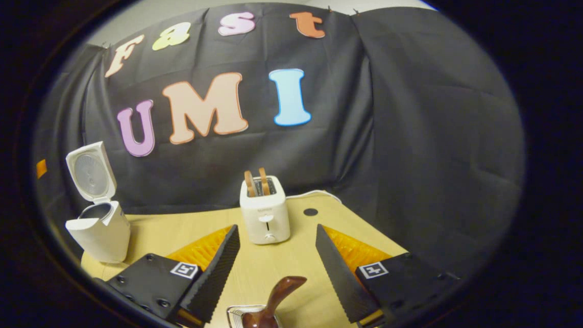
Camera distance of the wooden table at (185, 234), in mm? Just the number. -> 446
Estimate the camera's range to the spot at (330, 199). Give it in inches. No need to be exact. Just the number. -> 27
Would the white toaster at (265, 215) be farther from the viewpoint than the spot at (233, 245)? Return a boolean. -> True
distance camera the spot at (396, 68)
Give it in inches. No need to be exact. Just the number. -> 23
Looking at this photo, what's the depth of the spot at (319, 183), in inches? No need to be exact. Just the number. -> 32
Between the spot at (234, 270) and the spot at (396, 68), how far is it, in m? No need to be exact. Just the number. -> 1.16
